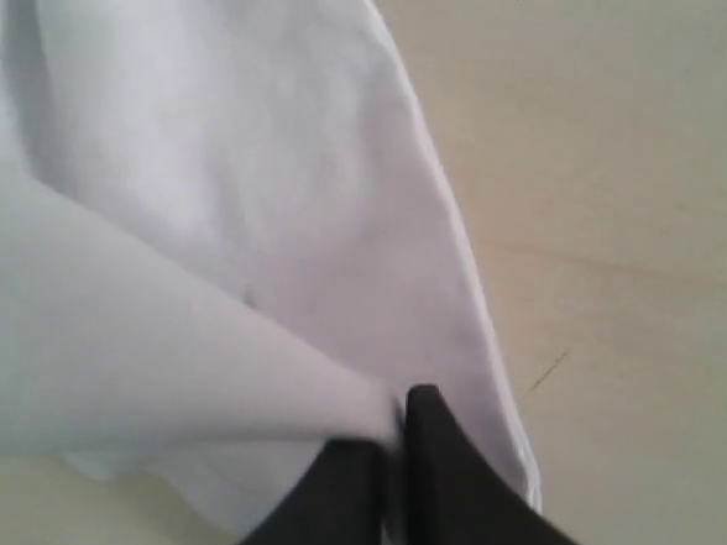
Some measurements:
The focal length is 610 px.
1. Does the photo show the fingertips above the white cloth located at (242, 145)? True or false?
False.
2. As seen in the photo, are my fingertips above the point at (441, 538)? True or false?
True.
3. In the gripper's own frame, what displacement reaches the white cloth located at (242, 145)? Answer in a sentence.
Using the gripper's own axes, the move from the fingertips to the white cloth located at (242, 145) is 3.7 cm left, 4.8 cm up and 5.3 cm forward.
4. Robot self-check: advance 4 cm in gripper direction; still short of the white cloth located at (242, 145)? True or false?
True
